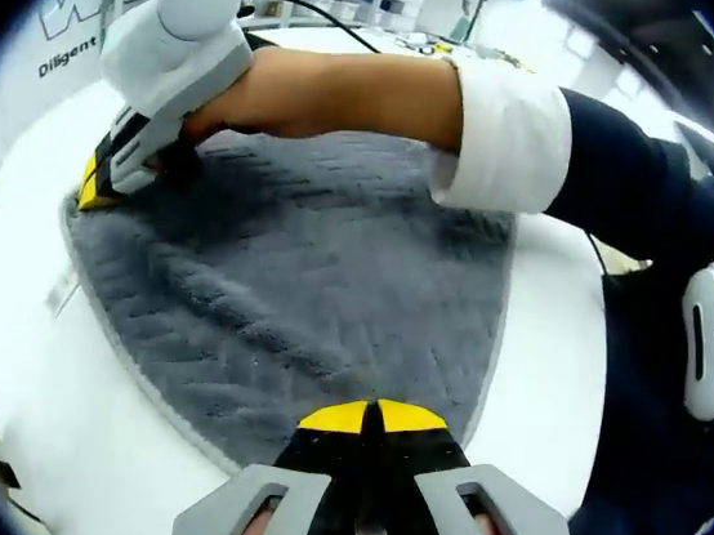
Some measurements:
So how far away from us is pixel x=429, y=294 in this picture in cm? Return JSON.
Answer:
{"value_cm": 17.1}
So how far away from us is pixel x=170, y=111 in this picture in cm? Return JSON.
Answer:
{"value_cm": 10.8}
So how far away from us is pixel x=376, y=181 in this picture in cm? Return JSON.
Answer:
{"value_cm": 22.1}
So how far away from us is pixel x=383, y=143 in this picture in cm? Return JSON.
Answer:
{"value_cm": 26.1}
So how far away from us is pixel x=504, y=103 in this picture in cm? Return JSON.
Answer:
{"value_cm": 13.4}
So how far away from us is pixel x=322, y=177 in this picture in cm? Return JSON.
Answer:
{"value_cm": 20.9}
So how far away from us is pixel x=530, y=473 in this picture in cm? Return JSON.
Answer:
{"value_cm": 10.7}
